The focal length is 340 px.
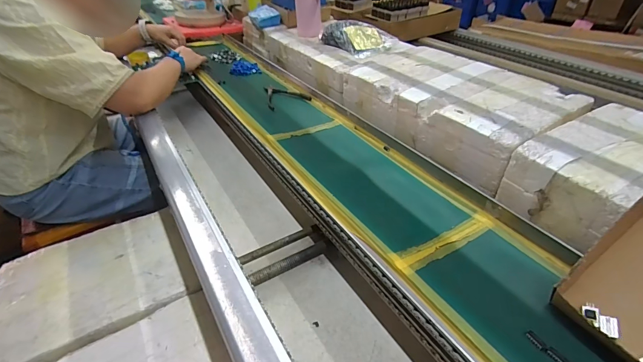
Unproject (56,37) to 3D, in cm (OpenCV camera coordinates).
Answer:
(-54.8, -29.7, 70.5)

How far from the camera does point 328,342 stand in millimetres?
470

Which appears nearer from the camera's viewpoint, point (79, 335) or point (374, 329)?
point (374, 329)

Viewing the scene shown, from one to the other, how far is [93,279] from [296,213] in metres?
0.45

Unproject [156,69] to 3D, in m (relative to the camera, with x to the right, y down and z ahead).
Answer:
(-0.398, -0.270, 0.825)

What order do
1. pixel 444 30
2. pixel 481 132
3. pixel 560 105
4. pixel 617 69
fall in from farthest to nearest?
pixel 444 30 > pixel 617 69 > pixel 560 105 > pixel 481 132

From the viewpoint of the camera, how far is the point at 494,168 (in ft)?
1.96

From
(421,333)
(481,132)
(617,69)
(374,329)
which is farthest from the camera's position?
(617,69)

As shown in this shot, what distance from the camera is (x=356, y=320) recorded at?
0.50 meters

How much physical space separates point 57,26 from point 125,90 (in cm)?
16.8

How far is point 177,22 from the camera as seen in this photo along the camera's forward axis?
4.829ft

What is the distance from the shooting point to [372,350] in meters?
0.46

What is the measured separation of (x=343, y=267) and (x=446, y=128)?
1.086 feet

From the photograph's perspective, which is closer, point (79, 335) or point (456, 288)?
point (456, 288)

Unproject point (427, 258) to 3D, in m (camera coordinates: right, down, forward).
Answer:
(0.137, 0.101, 0.442)

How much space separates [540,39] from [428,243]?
4.126 feet

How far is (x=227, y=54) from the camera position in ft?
3.89

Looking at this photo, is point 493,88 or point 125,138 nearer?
point 493,88

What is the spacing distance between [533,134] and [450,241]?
0.27 meters

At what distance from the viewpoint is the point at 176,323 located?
0.63 metres

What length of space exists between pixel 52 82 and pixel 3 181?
338mm

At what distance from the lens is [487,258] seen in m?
0.45

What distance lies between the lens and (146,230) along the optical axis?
0.82 meters
